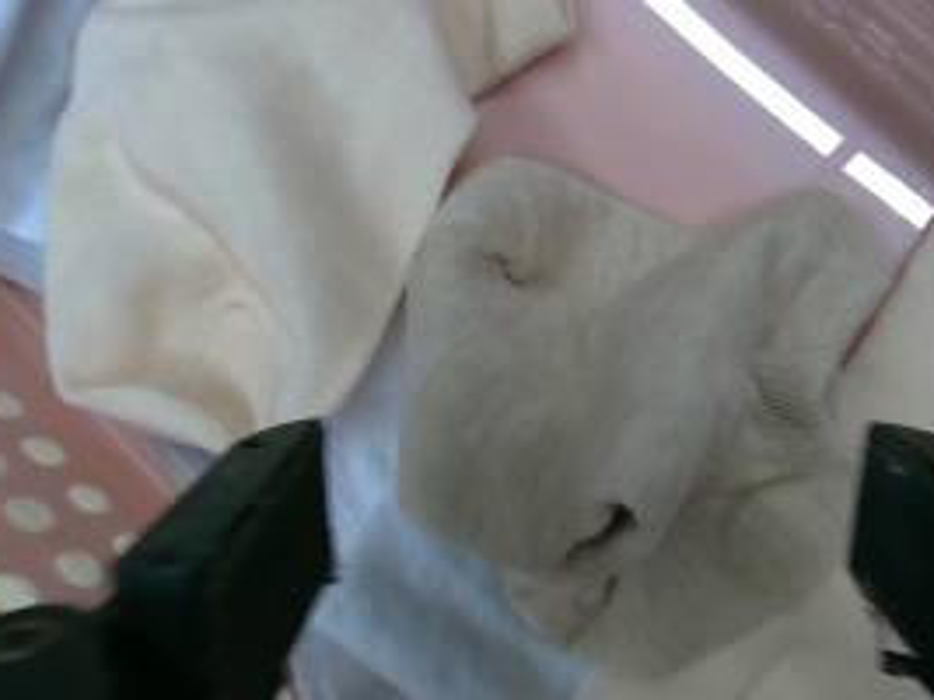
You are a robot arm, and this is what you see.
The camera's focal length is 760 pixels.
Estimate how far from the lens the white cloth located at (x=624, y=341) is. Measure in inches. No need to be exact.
Around 5 inches.
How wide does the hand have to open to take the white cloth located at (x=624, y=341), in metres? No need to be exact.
Around 0.08 metres across.
